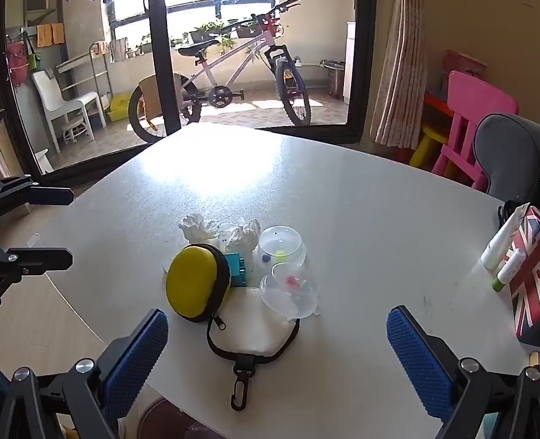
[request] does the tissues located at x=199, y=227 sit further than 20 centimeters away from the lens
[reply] Yes
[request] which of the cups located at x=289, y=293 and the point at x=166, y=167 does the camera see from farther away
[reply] The more distant is the point at x=166, y=167.
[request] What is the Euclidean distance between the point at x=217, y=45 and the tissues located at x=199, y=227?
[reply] 267.4 centimeters
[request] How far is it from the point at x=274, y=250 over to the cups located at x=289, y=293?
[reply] Looks like 5.4 centimeters.
